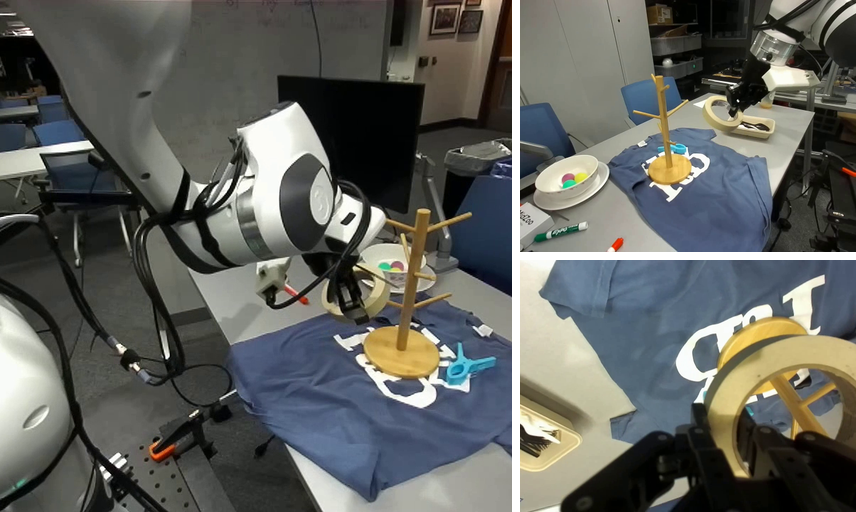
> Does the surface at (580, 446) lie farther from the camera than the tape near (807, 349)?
Yes
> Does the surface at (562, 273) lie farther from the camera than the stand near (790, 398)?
No
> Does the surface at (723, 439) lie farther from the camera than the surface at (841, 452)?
Yes
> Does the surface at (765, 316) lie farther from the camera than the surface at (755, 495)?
Yes
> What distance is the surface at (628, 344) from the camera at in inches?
~15.9 inches
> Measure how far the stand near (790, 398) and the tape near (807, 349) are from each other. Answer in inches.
~10.2 inches
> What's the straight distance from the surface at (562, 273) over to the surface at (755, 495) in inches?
~12.6 inches
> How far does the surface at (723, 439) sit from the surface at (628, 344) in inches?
~11.6 inches
